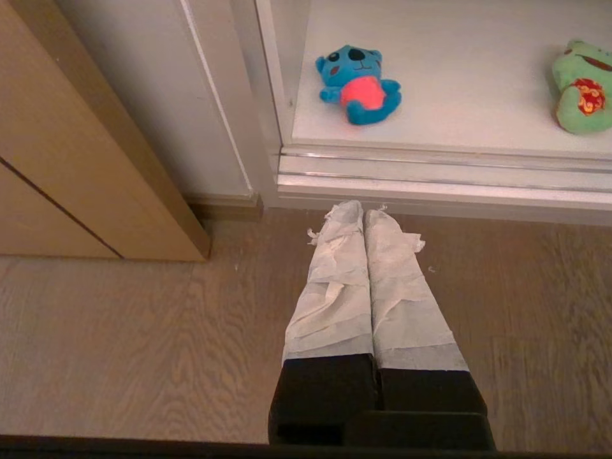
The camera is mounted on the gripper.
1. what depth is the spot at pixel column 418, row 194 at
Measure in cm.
The spot at pixel column 418, row 194 sits about 72.3 centimeters away.
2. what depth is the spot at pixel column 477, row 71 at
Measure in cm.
The spot at pixel column 477, row 71 sits about 80.7 centimeters away.
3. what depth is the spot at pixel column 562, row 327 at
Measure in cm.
The spot at pixel column 562, row 327 sits about 66.3 centimeters away.
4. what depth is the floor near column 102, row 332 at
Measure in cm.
The floor near column 102, row 332 sits about 70.8 centimeters away.
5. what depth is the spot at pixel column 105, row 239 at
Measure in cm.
The spot at pixel column 105, row 239 sits about 67.0 centimeters away.
